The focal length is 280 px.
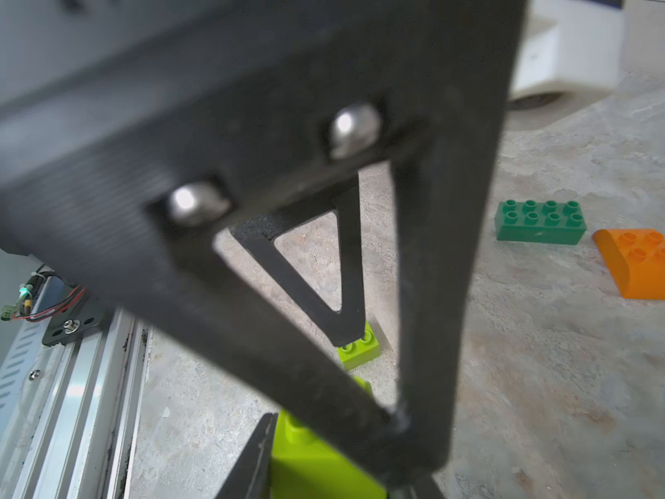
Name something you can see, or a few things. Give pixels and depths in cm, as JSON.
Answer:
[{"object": "dark green brick", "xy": [540, 222], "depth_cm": 26.1}, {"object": "orange rounded brick", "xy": [639, 263], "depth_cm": 21.6}]

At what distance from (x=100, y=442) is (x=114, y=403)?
0.03 m

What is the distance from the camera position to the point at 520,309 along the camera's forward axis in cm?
23.1

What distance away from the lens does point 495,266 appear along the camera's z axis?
26.2cm

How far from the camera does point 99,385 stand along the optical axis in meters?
0.25

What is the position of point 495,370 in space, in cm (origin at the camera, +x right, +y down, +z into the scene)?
(12.0, 8.3, 20.5)

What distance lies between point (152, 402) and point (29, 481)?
10.2 cm

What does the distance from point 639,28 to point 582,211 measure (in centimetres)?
32.9

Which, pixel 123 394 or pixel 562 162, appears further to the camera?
pixel 562 162

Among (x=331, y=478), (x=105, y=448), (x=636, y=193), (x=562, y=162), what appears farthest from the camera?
(x=562, y=162)

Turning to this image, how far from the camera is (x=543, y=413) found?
0.18m

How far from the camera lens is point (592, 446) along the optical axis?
16.8cm

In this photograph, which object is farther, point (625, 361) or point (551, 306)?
point (551, 306)

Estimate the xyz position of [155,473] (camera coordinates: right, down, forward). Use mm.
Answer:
(-135, 159, 201)

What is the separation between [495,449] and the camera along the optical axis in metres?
0.17

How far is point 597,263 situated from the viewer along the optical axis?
24.4 cm

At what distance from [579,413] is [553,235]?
0.14 metres

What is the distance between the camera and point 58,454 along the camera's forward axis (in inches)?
8.63
